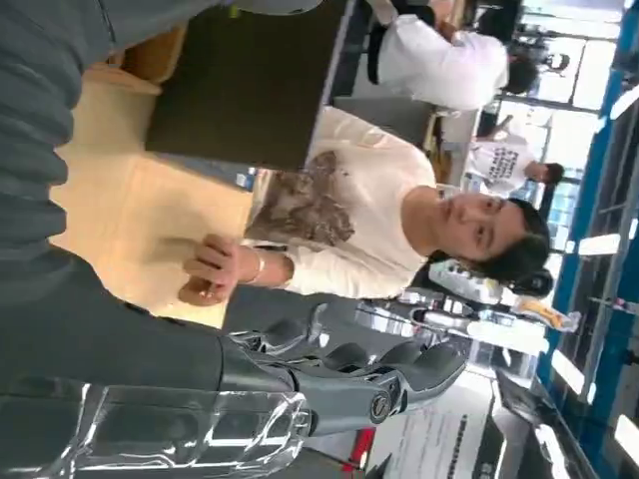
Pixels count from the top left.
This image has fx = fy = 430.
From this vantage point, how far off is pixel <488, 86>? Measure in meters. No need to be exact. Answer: 2.02 m
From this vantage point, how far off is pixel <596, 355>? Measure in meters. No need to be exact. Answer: 3.77 m
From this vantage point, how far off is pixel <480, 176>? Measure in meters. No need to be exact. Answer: 3.09 m
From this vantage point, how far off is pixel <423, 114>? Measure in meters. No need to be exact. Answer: 2.74 m
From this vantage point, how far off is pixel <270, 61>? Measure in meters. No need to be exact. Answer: 0.38 m
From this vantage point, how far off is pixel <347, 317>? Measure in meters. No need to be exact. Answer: 3.73 m
